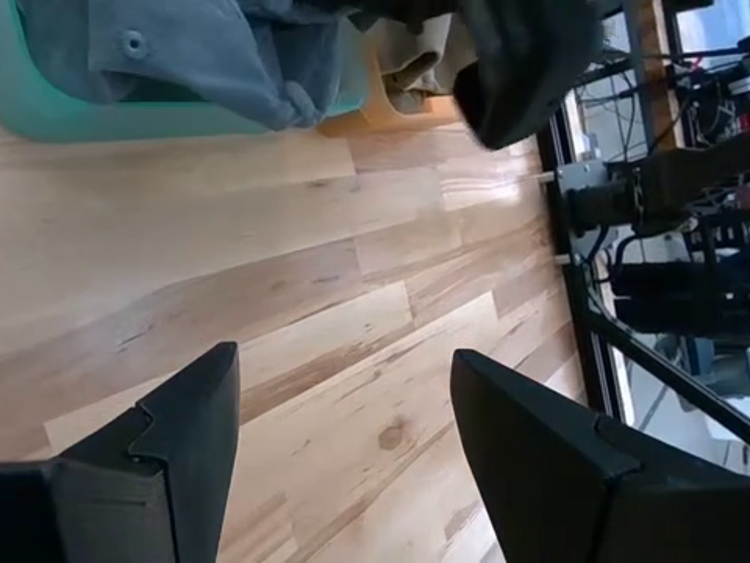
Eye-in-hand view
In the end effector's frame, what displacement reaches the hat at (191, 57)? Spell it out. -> six centimetres to the left, then seven centimetres up, then ten centimetres forward
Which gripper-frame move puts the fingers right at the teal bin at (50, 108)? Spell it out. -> eleven centimetres to the left, then five centimetres up, then ten centimetres forward
